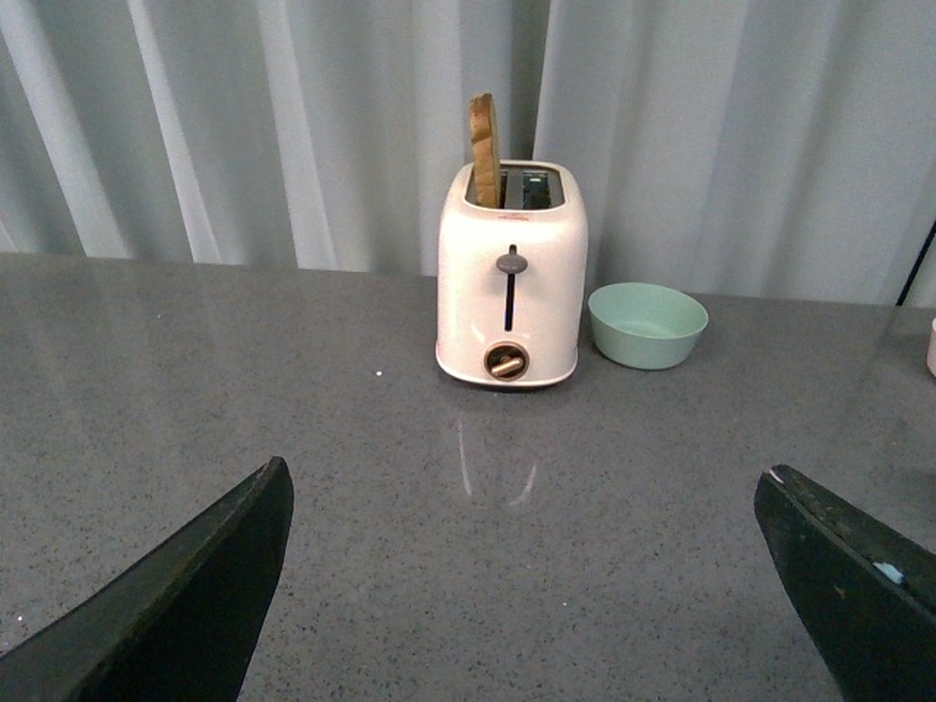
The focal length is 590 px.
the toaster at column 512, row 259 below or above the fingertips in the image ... Above.
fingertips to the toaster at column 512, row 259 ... 356 mm.
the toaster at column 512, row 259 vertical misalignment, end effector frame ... Down: 87 mm.
